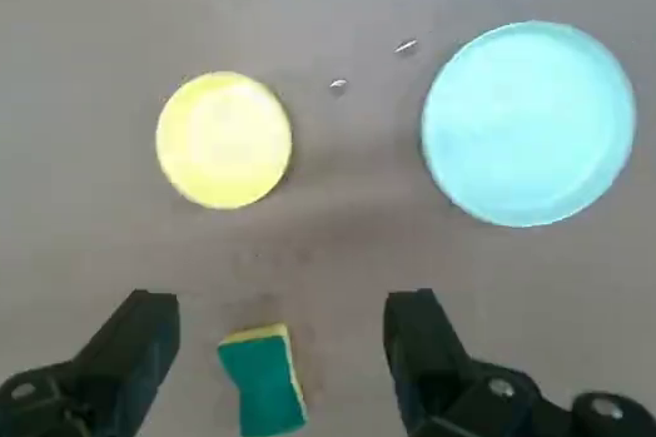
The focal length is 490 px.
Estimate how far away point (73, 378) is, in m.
0.096
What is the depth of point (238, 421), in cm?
51.4
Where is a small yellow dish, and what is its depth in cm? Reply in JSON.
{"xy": [223, 139], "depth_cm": 46.4}
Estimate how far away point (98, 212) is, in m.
0.493
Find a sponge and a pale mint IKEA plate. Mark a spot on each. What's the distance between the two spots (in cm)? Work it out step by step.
Sponge: pixel (263, 378), depth ~ 47.0 cm
Pale mint IKEA plate: pixel (528, 122), depth ~ 44.6 cm
Difference across the image ~ 35.1 cm
Depth difference = 47.0 - 44.6 = 2.4 cm
Straight-line distance = sqrt(difference across the image**2 + depth difference**2) = sqrt(35.1**2 + 2.4**2) = 35.2 cm
